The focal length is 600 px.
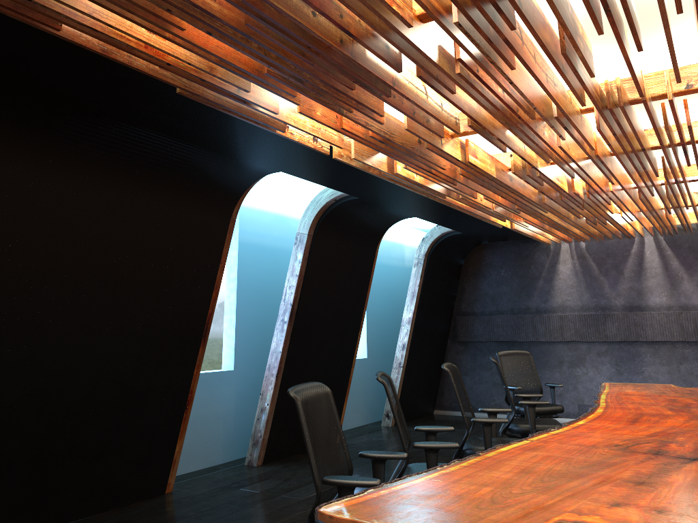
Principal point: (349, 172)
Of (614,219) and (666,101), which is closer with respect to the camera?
(666,101)

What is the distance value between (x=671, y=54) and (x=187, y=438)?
6182mm

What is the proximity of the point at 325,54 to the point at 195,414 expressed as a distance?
5.34 m

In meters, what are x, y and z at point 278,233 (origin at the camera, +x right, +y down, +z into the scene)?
(-1.02, 0.89, 8.65)

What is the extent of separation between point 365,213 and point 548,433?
4038 millimetres

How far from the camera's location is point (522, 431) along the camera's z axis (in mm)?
5972

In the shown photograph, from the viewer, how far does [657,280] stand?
31.3 feet

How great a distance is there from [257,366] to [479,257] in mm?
5004

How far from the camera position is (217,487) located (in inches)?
236

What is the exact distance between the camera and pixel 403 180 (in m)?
5.73

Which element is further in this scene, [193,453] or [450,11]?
[193,453]

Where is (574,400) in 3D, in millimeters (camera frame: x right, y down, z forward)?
(3700, 3751, 9789)

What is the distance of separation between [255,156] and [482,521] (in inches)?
145

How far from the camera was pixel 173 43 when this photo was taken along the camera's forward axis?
3.12 meters

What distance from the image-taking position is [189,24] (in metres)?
2.79

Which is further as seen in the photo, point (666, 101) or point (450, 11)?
point (666, 101)

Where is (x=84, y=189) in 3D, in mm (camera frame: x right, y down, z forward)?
(-2088, 140, 4725)

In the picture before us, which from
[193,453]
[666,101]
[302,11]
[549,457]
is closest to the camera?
[302,11]

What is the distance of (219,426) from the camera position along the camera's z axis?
715cm

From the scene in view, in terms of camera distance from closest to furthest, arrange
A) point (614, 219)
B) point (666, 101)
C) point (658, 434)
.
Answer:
1. point (658, 434)
2. point (666, 101)
3. point (614, 219)

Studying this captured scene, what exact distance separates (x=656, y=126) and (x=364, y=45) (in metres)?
2.52

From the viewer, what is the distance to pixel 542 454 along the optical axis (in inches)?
136

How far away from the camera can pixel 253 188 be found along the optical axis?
833 centimetres
